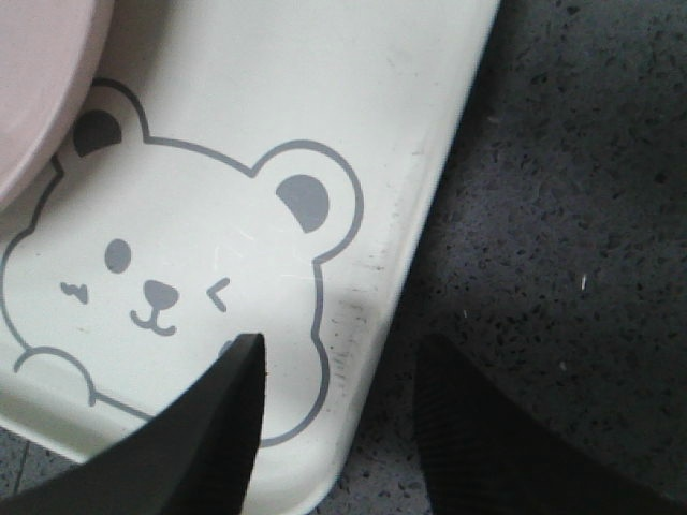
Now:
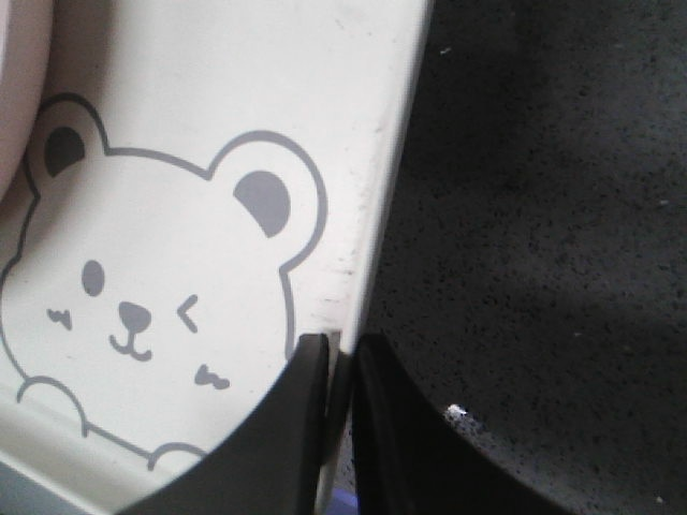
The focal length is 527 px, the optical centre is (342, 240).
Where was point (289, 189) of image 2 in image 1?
moved
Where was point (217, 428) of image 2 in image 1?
out of view
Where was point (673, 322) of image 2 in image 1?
out of view
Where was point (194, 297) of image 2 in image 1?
moved
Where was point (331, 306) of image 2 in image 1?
moved
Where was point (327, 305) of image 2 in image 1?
moved
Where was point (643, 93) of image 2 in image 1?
[515, 202]
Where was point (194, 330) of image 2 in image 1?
moved
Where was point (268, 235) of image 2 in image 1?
moved
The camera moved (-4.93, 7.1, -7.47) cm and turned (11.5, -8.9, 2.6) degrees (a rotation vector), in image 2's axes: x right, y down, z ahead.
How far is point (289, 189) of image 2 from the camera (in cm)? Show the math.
Same point in image 1: it moved, so can't triangulate
Depth by eye: about 13.0 cm
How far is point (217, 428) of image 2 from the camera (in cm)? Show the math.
Same point in image 1: out of view, so can't triangulate
Depth by eye: about 14.2 cm
